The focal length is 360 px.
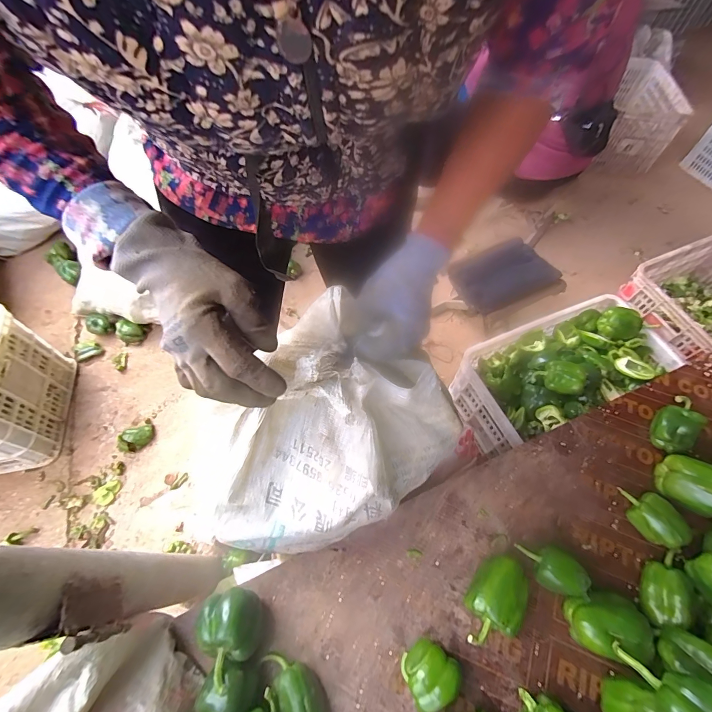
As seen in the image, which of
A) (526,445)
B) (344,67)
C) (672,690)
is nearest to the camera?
(344,67)

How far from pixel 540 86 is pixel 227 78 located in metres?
0.255

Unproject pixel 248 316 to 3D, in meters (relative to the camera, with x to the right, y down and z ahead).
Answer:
(-0.085, -0.032, 0.282)

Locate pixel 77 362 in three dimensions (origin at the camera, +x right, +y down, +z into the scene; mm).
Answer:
(-913, 22, 1167)

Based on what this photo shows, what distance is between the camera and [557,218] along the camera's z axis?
1.567m

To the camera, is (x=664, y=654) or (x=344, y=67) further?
(x=664, y=654)

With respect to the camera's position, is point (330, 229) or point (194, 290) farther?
point (330, 229)

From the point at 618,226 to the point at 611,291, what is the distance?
1.292ft

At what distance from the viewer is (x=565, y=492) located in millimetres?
671

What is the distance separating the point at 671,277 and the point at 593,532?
1.128 metres

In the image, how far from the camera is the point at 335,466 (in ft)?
1.477

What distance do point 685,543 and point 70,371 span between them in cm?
156.8

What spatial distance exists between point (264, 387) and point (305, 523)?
0.265 m

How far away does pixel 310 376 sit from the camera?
324 millimetres

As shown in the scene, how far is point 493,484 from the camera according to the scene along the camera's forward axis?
2.197 feet

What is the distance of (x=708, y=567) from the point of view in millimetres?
525

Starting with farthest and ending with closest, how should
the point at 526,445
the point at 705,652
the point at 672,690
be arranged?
the point at 526,445, the point at 705,652, the point at 672,690

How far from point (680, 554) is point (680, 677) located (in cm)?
22.8

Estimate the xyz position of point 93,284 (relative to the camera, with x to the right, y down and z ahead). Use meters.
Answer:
(-0.846, -0.230, 1.149)

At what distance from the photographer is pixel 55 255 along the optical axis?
1.284 meters

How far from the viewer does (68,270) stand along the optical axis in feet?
4.238

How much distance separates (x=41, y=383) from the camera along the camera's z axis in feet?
3.307
